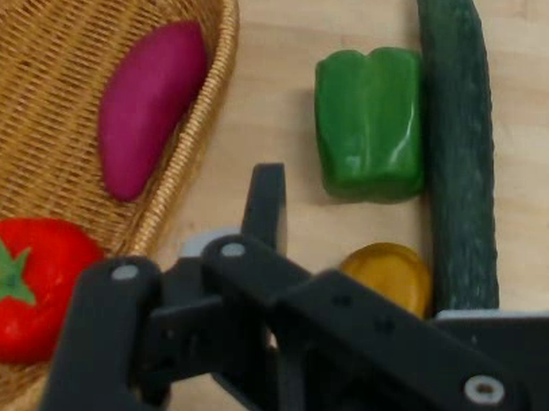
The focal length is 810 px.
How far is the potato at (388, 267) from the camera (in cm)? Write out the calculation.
True size ≈ 4.4 cm
Opposite edges: (357, 250), (431, 292)
Apparent size = √((431 − 357)² + (292 − 250)²) = 85 px
Distance from the camera = focal length × true size / apparent size = 810 × 4.4 / 85 = 41.9 cm
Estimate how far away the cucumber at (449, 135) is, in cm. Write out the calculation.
True size ≈ 3.7 cm
Opposite edges: (424, 137), (491, 134)
Apparent size = √((491 − 424)² + (137 − 134)²) = 67 px
Distance from the camera = focal length × true size / apparent size = 810 × 3.7 / 67 = 44.7 cm
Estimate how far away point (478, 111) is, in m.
0.458
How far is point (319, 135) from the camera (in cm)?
45.2
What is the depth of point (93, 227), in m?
0.490
